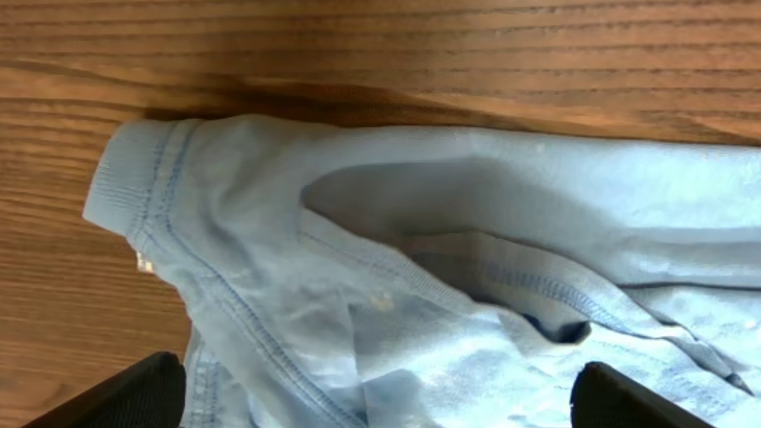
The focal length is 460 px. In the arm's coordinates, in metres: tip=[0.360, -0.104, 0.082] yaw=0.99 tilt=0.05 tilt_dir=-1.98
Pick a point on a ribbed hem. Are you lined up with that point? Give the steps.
Ribbed hem: at (117, 201)
Spot straight below the gripper: (390, 205)
Gap right in the picture ≈ -0.088 m
Gap up in the picture ≈ 0.009 m
Picture right, in the arm's axes = (cos(yaw), sin(yaw)) = (cos(0.99), sin(0.99)) = (0.549, 0.836)
Picture up, in the arm's axes = (-sin(yaw), cos(yaw)) = (-0.836, 0.549)
Move = gap right × picture right + gap up × picture up = -0.088 × (0.549, 0.836) + 0.009 × (-0.836, 0.549) = (-0.056, -0.069) m
Goal = tip + move = (0.360, -0.104) + (-0.056, -0.069) = (0.304, -0.173) m
Distance to move = √((-0.056)² + (-0.069)²) = 0.089 m
Lined up (within 0.02 m)? 0.089 ≥ 0.02, so no
